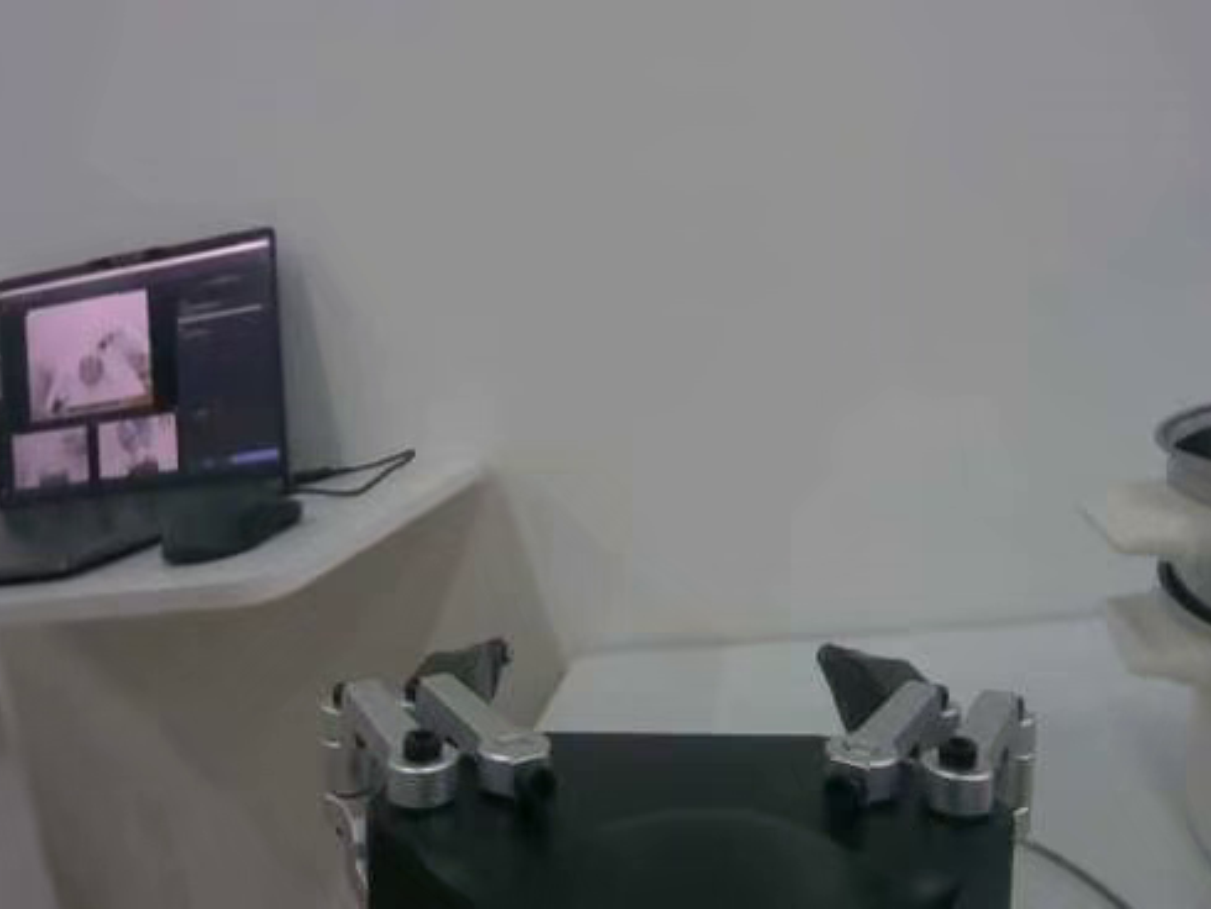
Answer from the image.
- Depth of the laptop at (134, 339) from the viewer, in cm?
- 82.3 cm.
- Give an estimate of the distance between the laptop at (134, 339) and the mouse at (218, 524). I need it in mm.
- 396 mm.
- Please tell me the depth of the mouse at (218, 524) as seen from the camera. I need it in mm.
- 546 mm.
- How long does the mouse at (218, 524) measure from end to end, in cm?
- 9.5 cm.
